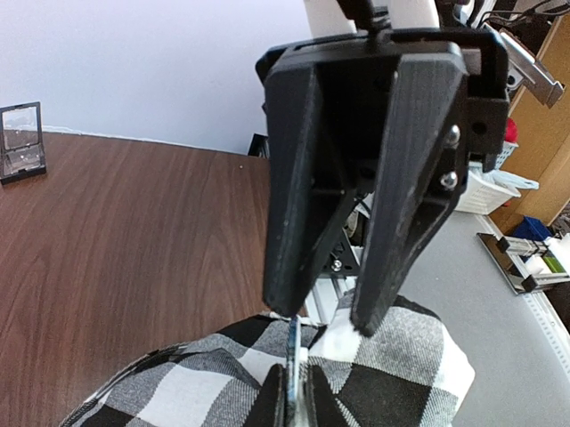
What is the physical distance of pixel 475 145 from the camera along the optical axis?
10.2 centimetres

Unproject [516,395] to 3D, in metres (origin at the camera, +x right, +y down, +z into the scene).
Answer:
(0.297, 0.230, 0.276)

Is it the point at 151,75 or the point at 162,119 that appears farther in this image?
the point at 162,119

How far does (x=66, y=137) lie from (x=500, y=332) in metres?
0.74

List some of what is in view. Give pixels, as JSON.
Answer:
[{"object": "thin brooch", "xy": [293, 342]}]

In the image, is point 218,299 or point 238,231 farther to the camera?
point 238,231

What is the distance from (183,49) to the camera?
0.39m

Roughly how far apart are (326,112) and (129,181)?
0.34 metres

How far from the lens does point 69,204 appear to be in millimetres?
287

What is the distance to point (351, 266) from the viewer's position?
0.35 m

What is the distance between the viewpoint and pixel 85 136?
0.39m

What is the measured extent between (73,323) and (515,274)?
0.70 m

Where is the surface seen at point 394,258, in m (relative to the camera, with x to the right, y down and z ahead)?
(0.023, 0.008, 0.067)

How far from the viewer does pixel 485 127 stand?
0.09 meters

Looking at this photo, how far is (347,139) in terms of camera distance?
0.12 metres

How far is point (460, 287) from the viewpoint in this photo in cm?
40.5

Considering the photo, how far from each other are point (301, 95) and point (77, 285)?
10.41 inches

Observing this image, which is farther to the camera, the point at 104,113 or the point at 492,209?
the point at 492,209
